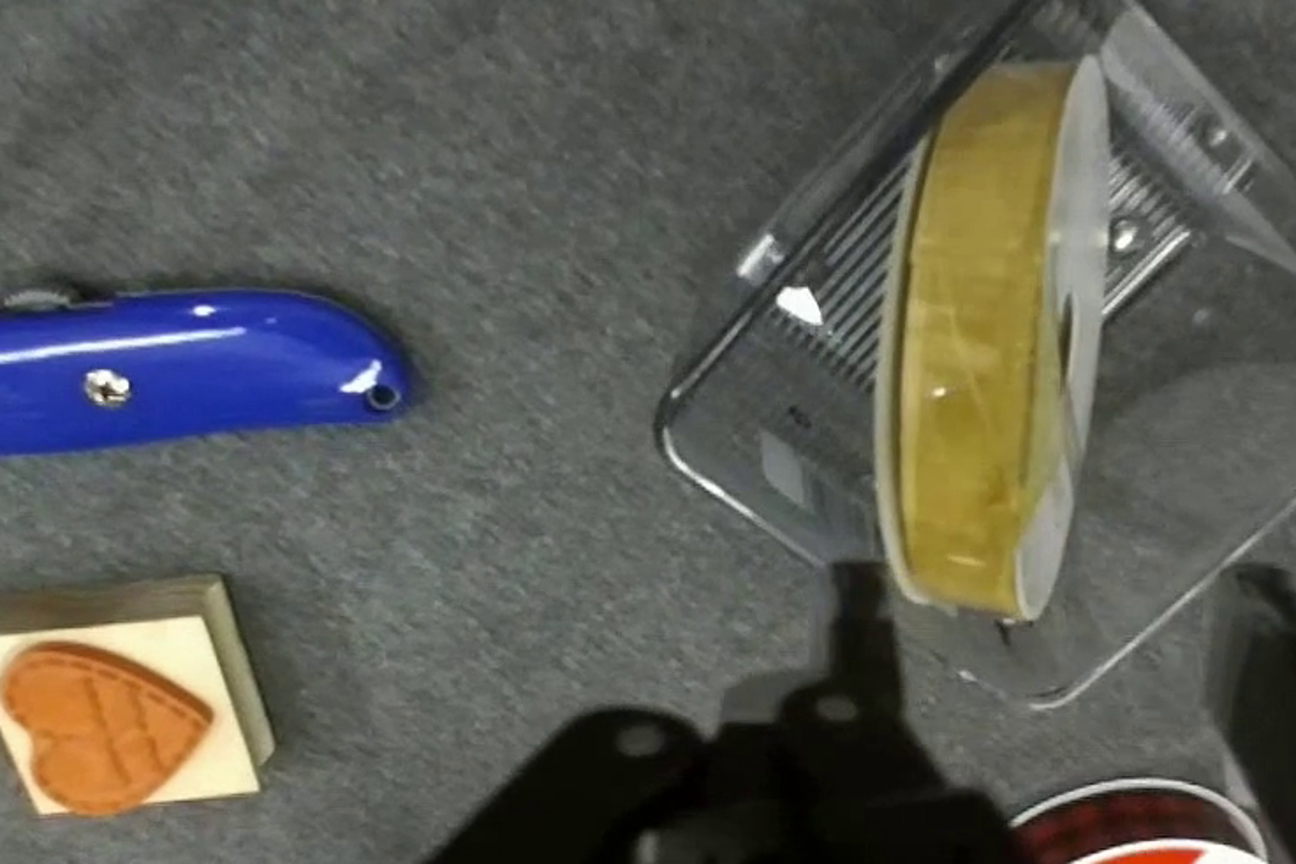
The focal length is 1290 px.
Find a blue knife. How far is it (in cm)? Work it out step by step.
Location: (57, 370)
Opposite edges: (53, 291), (62, 451)
Apparent size = sqrt((62 - 53)^2 + (451 - 291)^2) = 160 px
True size ≈ 3.4 cm
Depth = focal length * true size / apparent size = 1290 * 3.4 / 160 = 27.4 cm
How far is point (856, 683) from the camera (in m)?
0.131
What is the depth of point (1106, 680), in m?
0.366
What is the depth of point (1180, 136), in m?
0.285
